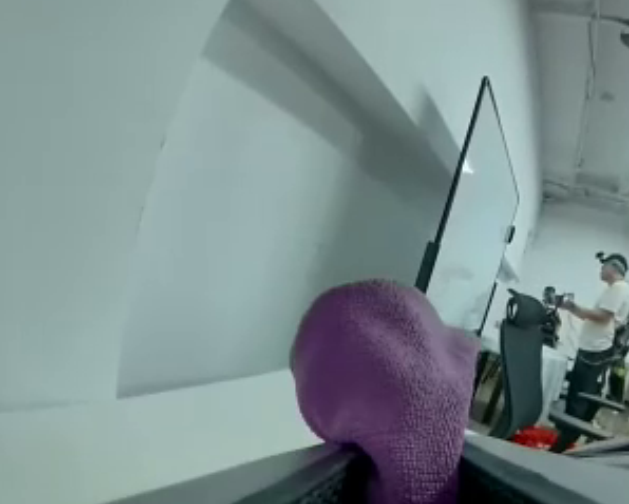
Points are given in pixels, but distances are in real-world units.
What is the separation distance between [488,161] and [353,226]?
55.8cm

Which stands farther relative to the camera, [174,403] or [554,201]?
[554,201]

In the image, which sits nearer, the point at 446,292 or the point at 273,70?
the point at 273,70

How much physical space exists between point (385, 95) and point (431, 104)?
233 millimetres

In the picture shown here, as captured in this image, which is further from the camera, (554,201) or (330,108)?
(554,201)

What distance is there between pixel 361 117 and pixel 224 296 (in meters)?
0.642

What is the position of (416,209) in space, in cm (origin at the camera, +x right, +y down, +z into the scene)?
(44.5, -19.4, 135.9)

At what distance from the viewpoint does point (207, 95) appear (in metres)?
0.600

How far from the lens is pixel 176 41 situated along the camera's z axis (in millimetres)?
376

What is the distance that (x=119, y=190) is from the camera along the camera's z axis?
38.2 centimetres

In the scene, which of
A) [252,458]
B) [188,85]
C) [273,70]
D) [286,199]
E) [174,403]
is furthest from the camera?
[286,199]

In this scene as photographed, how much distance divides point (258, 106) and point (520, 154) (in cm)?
240.4

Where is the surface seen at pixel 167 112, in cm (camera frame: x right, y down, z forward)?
(-19.3, -17.8, 40.1)

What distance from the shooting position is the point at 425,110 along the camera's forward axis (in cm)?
91.1

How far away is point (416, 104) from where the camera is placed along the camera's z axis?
2.856ft

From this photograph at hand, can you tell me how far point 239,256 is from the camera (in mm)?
758

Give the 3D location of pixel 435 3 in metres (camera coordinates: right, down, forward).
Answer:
(0.322, -0.775, 0.804)

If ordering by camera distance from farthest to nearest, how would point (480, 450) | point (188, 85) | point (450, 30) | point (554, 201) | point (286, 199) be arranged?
point (554, 201), point (450, 30), point (286, 199), point (188, 85), point (480, 450)

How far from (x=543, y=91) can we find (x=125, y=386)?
11.665 ft

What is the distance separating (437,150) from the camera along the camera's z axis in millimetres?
1036

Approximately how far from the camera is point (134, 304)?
1.951 feet

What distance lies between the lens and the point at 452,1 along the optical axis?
0.873m

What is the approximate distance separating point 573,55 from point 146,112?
9.652ft
